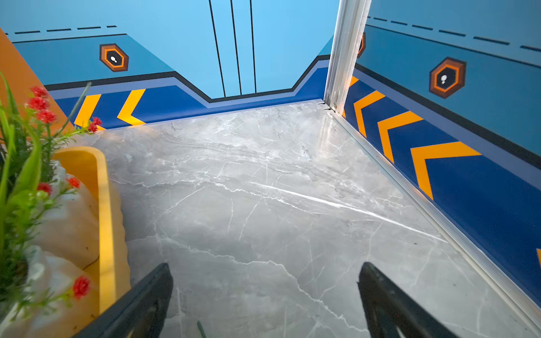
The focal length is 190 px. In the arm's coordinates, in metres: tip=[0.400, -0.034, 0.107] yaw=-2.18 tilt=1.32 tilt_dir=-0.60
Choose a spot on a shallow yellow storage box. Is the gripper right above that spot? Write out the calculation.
Shallow yellow storage box: at (83, 162)
Going straight down, the gripper lands at: (269, 323)
Error right in the picture ≈ -0.210 m
Error up in the picture ≈ 0.123 m
Picture right, in the arm's axes = (cos(yaw), sin(yaw)) = (cos(-2.18), sin(-2.18)) = (-0.572, -0.820)
Picture up, in the arm's axes = (-sin(yaw), cos(yaw)) = (0.820, -0.572)
Move = error right · picture right + error up · picture up = -0.210 · (-0.572, -0.820) + 0.123 · (0.820, -0.572) = (0.221, 0.102) m
Target = tip + move = (0.400, -0.034) + (0.221, 0.102) = (0.621, 0.068) m
Distance to move = √(0.221² + 0.102²) = 0.243 m
Lined up (within 0.02 m)? 0.243 ≥ 0.02, so no
